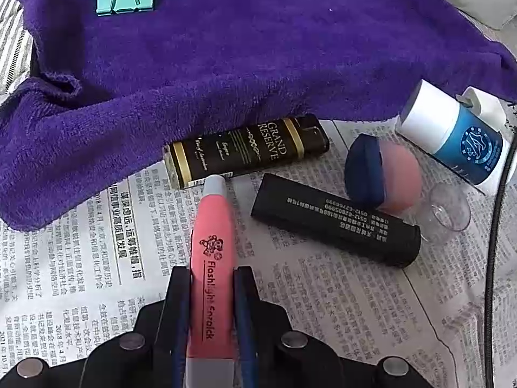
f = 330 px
A bar sliding in from the left side of the image would reach which one last, the black tube or the gold-black lighter?
=> The black tube.
Reading the objects left to right like words in a sentence, does the pink flashlight earpick come after or before the pink-blue sponge?
=> Before.
Should I advise someone starting from the blue-white bottle at pixel [458, 136] to search to the right in the image for the black tube?
=> No.
To pass between the pink flashlight earpick and the pink-blue sponge without going around either, which side of the pink flashlight earpick should the fingers skim past, right or left?
=> Right.
Trimming the image from the bottom edge upward, which of the black tube or the blue-white bottle at pixel [458, 136] stays visible longer?
=> The blue-white bottle.
